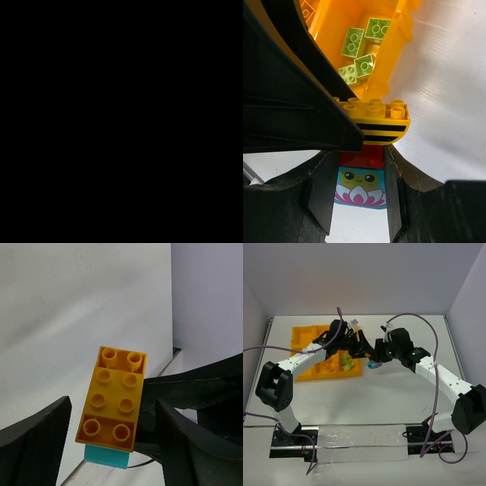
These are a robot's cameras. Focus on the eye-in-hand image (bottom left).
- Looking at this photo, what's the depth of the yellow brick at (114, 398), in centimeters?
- 14.0 centimeters
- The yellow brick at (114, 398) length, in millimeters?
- 61 millimeters
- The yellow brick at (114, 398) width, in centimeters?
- 3.1 centimeters
